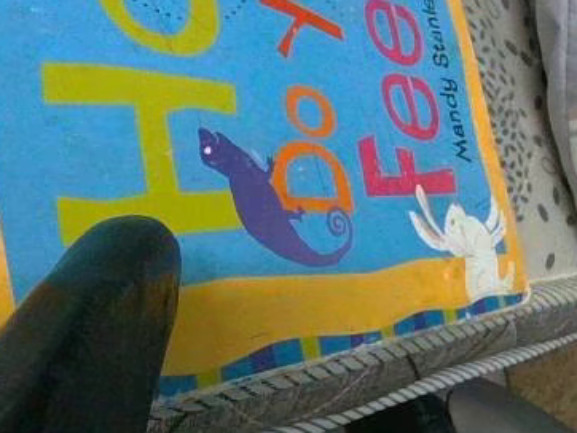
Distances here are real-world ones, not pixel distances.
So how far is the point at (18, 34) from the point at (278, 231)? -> 6.7cm
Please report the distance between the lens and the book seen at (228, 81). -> 15.2cm
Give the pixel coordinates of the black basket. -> no black basket in view
